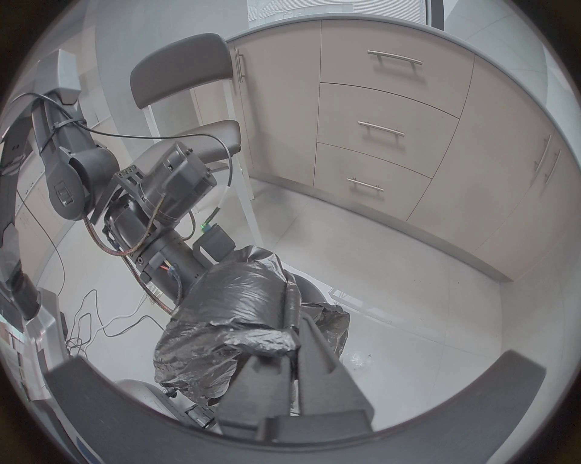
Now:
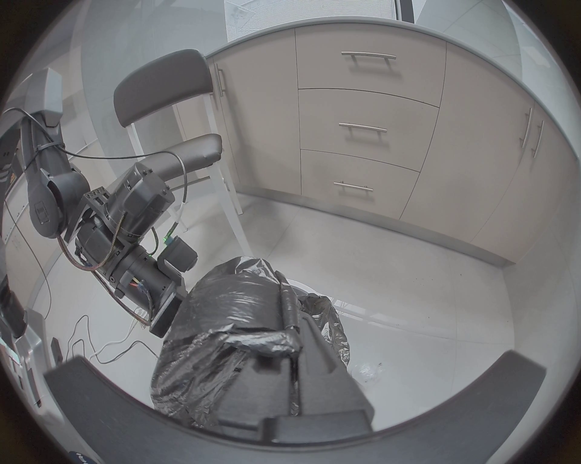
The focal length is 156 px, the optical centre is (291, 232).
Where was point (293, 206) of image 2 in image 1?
[304, 196]
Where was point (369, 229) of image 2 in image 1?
[376, 226]
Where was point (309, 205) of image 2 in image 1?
[320, 197]
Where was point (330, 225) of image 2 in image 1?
[338, 219]
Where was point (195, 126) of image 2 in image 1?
[212, 111]
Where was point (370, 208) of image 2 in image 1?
[379, 207]
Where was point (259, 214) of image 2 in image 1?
[270, 201]
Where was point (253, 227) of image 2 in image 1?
[263, 214]
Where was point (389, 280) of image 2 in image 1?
[389, 278]
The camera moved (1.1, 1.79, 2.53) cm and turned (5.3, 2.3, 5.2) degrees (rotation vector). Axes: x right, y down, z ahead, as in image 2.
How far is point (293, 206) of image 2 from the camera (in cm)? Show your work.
In image 1: (304, 196)
Lens distortion: small
With the camera's turn undone = (304, 196) rotated by (-5.3, -2.3, -5.2) degrees = (295, 210)
Parallax in y = 210 - 206 = 4 px, too small to triangulate
Estimated depth: about 85.5 cm
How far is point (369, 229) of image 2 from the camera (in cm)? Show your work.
In image 1: (376, 226)
Lens distortion: too large to triangulate
Estimated depth: about 70.1 cm
